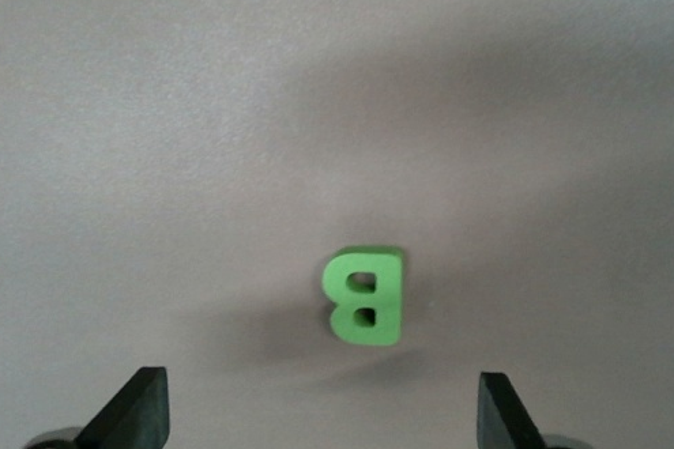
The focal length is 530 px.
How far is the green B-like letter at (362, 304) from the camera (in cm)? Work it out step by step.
Physical size ≈ 3.3 cm
Edge pixels: (362, 246), (362, 344)
Apparent size = 344 - 246 = 98 px
Depth = focal length × physical size / apparent size = 530 × 3.3 / 98 = 17.8 cm
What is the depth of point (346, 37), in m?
0.160
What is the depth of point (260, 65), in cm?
16.3
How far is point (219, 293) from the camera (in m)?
0.180
